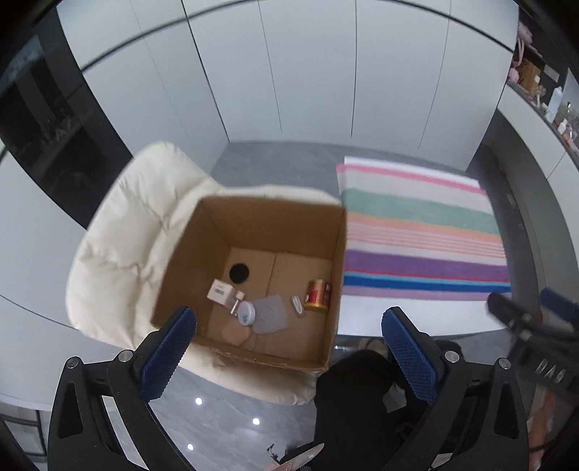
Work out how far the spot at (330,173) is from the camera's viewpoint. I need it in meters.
About 1.254 meters
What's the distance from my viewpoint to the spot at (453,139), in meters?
About 1.016 meters
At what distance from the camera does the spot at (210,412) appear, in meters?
About 0.730 meters
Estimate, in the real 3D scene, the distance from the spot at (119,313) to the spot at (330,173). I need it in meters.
About 1.227 meters
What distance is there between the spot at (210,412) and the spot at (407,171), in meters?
About 1.226 meters
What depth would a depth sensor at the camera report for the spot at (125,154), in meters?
About 0.693 meters
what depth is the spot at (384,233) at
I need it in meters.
About 0.537 meters
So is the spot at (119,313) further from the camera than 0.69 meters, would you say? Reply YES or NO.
NO
